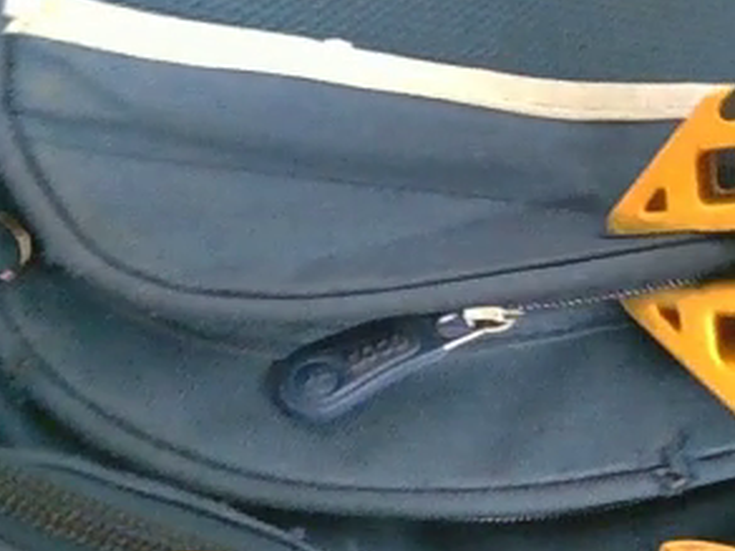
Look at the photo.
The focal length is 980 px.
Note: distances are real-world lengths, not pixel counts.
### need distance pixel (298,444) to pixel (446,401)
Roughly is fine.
30 mm

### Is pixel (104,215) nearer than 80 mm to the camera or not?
no

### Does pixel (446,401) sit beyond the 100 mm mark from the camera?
yes

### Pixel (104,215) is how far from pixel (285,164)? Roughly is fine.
32 mm

